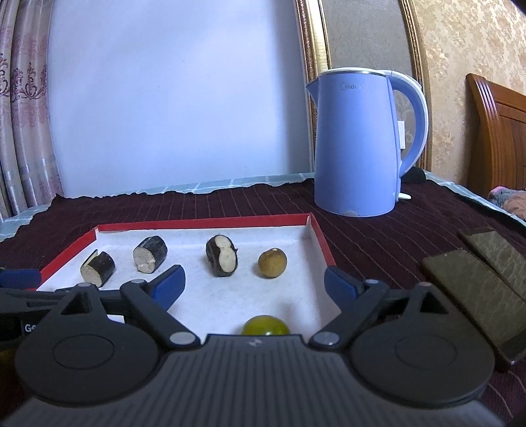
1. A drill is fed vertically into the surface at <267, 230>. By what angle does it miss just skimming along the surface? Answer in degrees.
14
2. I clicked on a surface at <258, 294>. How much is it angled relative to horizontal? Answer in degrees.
2
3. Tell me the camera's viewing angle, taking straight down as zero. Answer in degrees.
67
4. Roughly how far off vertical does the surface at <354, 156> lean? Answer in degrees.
8
